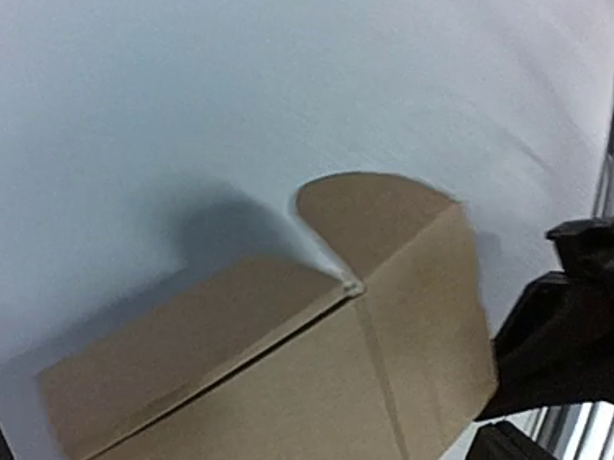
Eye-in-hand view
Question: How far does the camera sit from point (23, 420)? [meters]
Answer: Roughly 0.209 m from the viewpoint.

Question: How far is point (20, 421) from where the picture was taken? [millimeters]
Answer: Its depth is about 208 mm.

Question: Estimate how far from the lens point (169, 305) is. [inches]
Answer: Its depth is about 8.5 in.

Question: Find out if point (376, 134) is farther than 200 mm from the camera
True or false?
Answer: True.

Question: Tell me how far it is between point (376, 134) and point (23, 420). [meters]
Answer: ~0.229 m

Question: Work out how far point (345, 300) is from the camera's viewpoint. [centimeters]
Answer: Somewhere near 18.3 cm.

